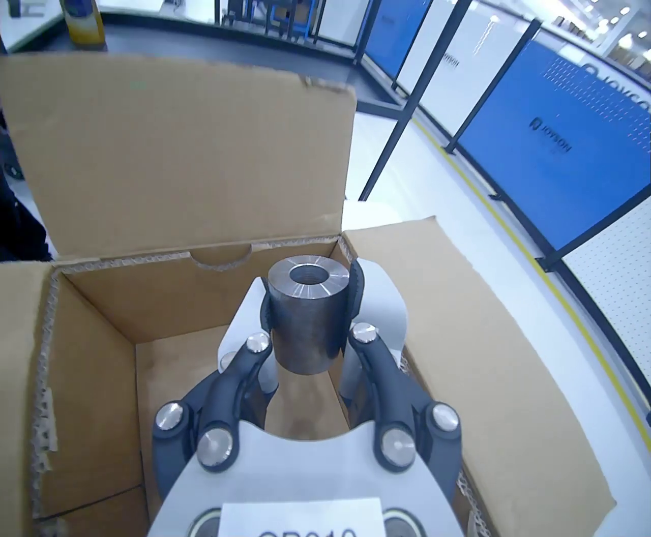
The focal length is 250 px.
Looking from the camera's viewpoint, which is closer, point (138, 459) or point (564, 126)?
point (138, 459)

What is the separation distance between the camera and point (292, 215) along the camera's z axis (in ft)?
0.714

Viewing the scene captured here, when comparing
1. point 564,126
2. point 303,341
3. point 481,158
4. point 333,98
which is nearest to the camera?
point 303,341

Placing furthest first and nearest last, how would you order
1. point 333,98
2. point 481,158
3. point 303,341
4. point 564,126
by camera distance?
point 481,158 > point 564,126 > point 333,98 > point 303,341

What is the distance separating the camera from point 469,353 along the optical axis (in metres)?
0.204

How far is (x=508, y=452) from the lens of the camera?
167 millimetres

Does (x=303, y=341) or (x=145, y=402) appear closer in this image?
(x=303, y=341)

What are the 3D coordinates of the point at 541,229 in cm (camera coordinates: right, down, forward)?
(173.6, -29.4, 181.6)

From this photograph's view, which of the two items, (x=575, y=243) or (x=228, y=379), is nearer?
(x=228, y=379)

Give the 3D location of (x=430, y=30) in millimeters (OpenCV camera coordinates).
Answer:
(1169, -2478, 2361)

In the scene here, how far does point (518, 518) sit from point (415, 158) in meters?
2.402

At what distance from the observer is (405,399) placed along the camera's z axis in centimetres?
6.7

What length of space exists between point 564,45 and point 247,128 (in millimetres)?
2619

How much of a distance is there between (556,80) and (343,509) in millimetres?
2643

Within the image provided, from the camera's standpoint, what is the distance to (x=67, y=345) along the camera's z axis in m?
0.153

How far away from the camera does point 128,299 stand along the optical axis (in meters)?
0.210

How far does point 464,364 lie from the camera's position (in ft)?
0.646

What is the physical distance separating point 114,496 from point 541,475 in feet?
1.027

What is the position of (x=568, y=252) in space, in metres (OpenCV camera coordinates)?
(1.830, -0.107, 1.686)

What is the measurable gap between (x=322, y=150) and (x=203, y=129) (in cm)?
9.0

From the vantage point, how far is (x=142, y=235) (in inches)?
6.97

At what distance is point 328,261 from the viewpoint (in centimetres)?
12.0

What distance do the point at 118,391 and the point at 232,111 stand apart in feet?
0.831
